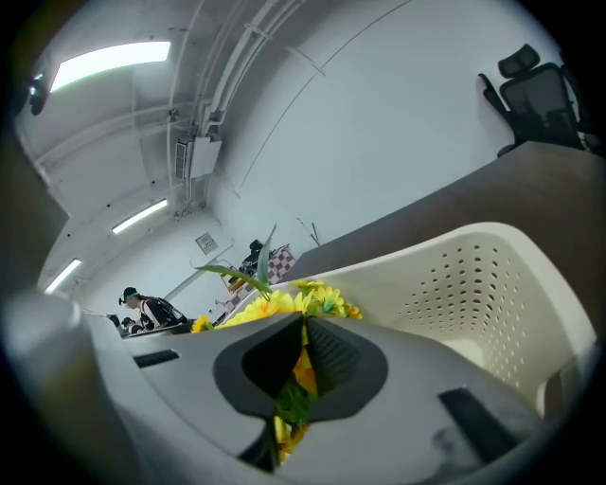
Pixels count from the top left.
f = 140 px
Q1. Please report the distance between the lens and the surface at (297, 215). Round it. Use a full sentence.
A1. The depth of the surface at (297, 215) is 222 cm.

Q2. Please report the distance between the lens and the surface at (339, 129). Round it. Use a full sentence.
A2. The depth of the surface at (339, 129) is 126 cm.

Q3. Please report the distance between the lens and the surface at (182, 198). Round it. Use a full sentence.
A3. The depth of the surface at (182, 198) is 293 cm.

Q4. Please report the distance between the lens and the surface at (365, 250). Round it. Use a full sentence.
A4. The depth of the surface at (365, 250) is 42 cm.

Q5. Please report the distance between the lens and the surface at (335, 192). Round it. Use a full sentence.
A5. The depth of the surface at (335, 192) is 170 cm.

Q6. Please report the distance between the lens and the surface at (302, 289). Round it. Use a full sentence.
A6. The depth of the surface at (302, 289) is 18 cm.

